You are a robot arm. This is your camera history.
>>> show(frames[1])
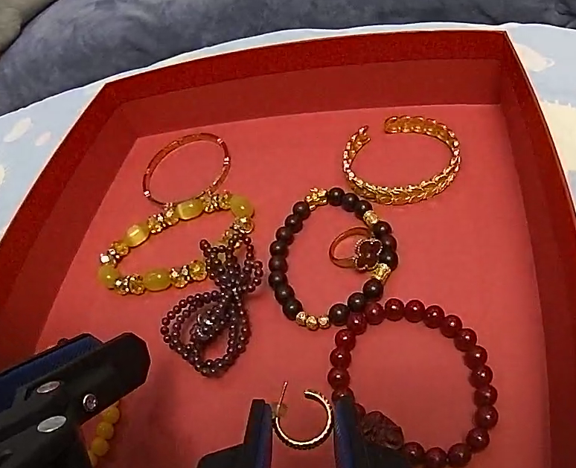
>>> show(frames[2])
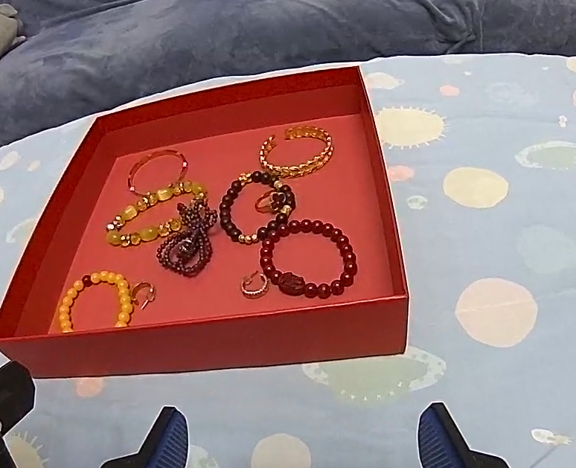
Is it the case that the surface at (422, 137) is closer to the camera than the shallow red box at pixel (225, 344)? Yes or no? No.
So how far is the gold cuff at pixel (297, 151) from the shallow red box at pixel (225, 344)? 19.6 cm.
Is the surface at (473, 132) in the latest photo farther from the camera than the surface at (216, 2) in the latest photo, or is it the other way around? The surface at (216, 2) in the latest photo.
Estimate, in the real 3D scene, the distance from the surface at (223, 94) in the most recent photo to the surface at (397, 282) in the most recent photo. 23.6 cm.
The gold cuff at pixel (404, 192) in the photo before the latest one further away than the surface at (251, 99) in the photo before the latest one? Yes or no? No.
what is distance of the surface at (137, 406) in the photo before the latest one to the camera 17.3 cm.
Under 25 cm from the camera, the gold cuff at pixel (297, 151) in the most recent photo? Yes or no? No.
